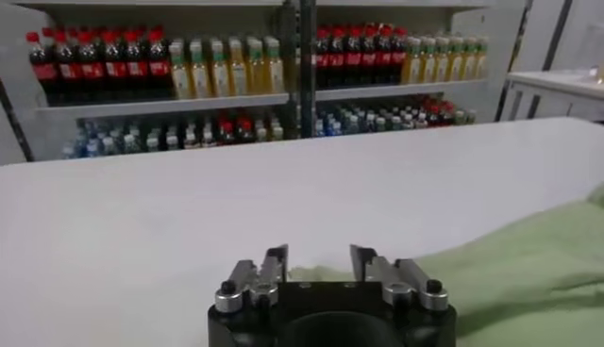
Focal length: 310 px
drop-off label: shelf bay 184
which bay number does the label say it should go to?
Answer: it should go to shelf bay 184.
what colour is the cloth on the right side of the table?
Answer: it's a pale green.
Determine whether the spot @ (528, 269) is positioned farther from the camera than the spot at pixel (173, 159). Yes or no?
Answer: no
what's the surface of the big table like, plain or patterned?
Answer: plain, no pattern
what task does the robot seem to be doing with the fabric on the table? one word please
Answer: folding
